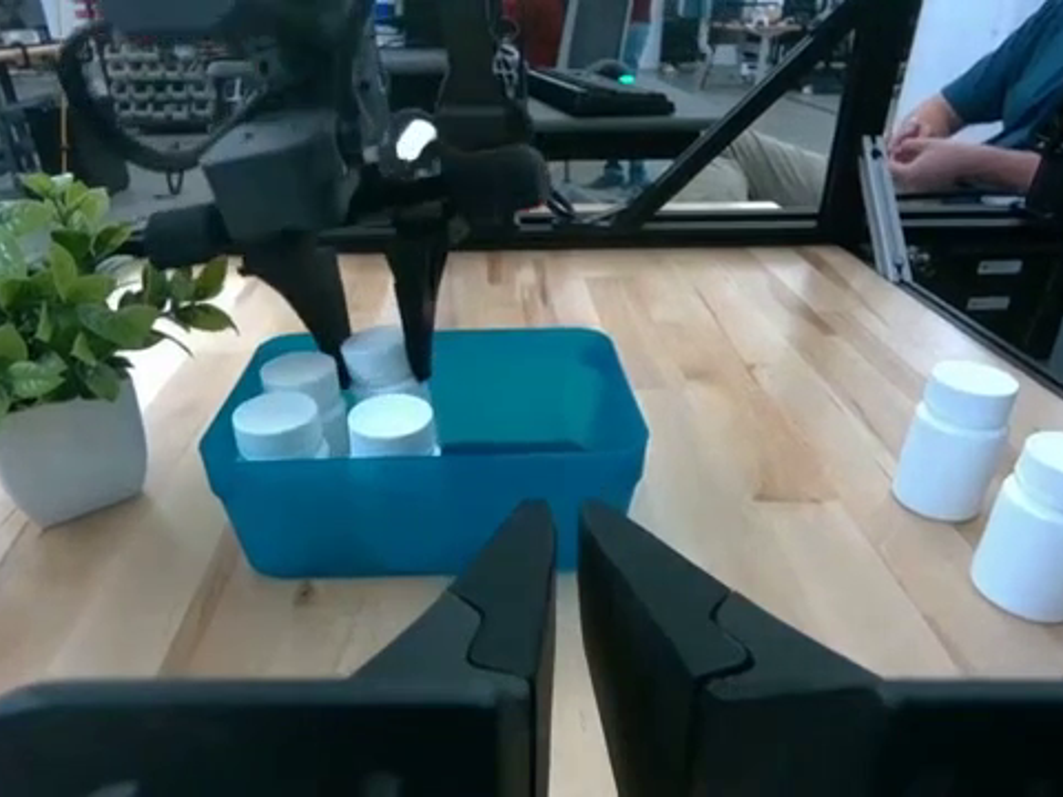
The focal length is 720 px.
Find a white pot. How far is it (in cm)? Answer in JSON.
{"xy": [67, 452], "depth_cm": 33.6}
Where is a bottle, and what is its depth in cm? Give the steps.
Location: (953, 443)
Edge pixels: (929, 516), (982, 366)
Apparent span = sqrt((982 - 929)^2 + (516 - 366)^2) = 159 px
Physical span: about 7.7 cm
Depth = focal length * physical span / apparent span = 720 * 7.7 / 159 = 34.9 cm
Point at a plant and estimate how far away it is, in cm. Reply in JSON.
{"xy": [29, 342], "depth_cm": 30.0}
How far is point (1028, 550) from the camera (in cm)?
28.8
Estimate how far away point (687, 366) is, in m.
0.517
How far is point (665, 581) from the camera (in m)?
0.077
